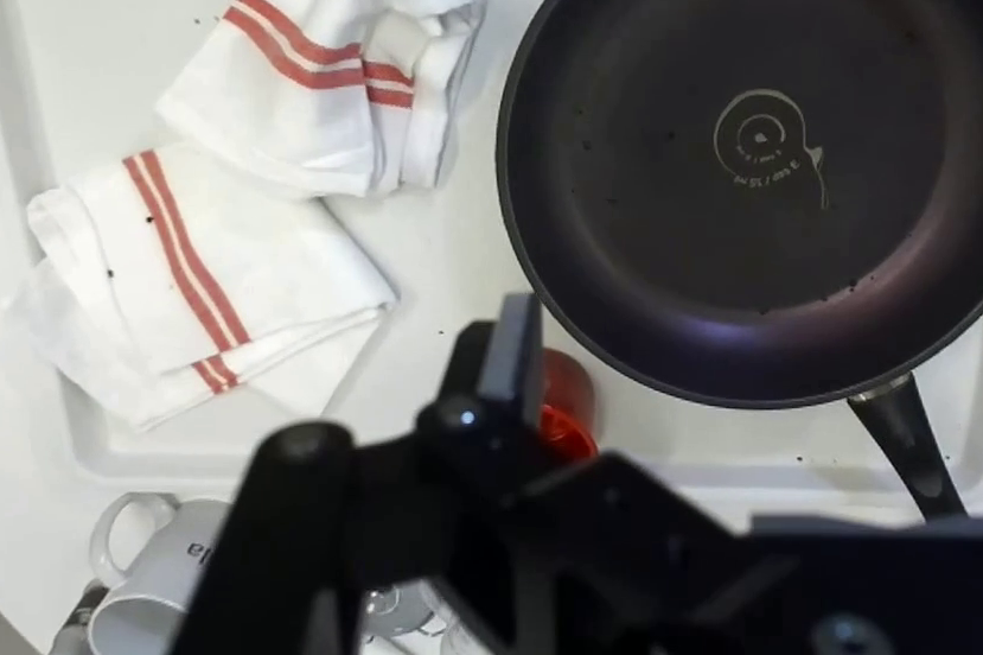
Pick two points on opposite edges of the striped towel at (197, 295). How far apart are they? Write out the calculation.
Physical size ≈ 21.7 cm
Opposite edges: (42, 193), (336, 387)
Size in the image = sqrt((336 - 42)^2 + (387 - 193)^2) = 352 px
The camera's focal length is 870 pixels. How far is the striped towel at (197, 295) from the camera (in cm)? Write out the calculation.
Distance from the camera = focal length * physical size / size in the image = 870 * 21.7 / 352 = 53.6 cm
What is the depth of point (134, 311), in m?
0.56
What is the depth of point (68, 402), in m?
0.61
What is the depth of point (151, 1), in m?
0.51
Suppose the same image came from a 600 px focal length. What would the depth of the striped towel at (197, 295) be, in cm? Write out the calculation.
Distance from the camera = focal length * physical size / size in the image = 600 * 21.7 / 352 = 37.0 cm
